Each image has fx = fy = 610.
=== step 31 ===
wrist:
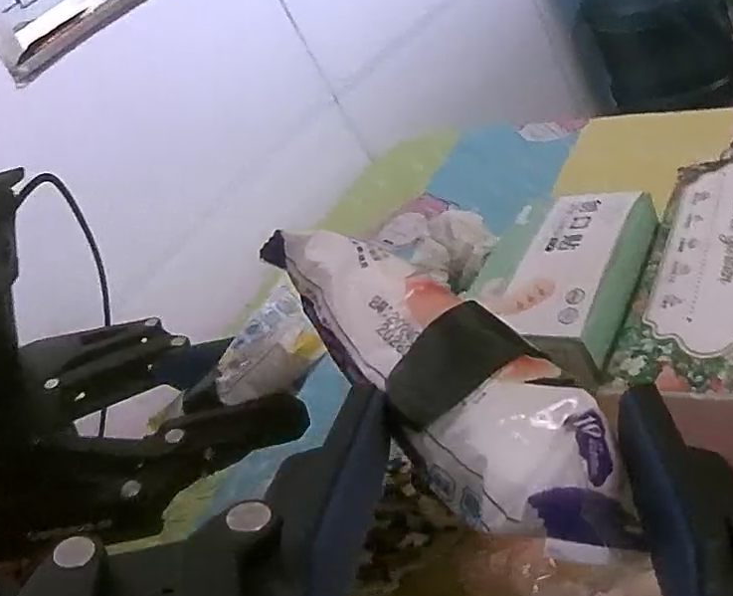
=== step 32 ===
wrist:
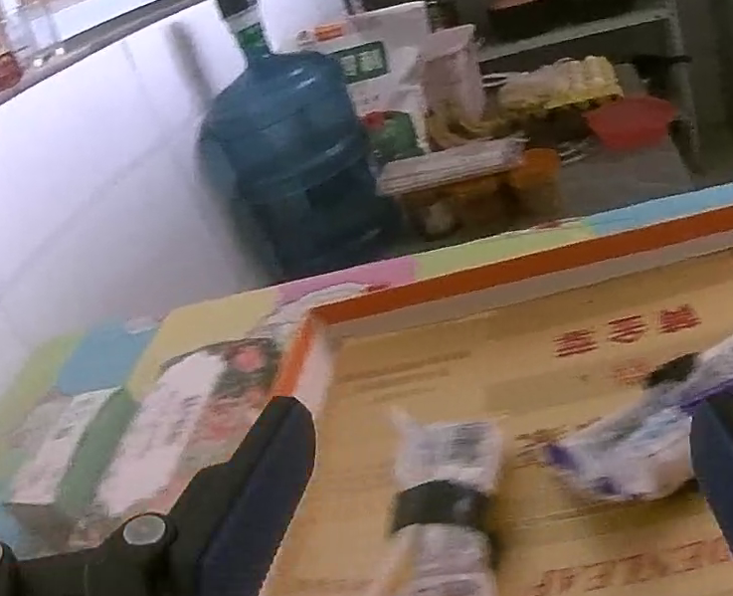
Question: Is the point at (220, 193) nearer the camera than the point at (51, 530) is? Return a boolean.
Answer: false

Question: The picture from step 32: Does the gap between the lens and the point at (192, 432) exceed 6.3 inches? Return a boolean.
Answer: true

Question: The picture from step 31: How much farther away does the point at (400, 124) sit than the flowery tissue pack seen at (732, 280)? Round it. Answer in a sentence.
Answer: It's 19 inches deeper.

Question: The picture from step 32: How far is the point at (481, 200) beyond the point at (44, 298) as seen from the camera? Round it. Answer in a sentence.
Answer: The point at (481, 200) is 12 inches farther back.

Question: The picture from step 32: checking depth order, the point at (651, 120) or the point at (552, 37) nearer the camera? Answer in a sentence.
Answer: The point at (651, 120) is closer.

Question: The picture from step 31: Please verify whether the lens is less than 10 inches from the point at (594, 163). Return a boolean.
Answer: false

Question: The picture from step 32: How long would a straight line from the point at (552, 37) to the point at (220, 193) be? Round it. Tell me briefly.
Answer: 48 inches or so.

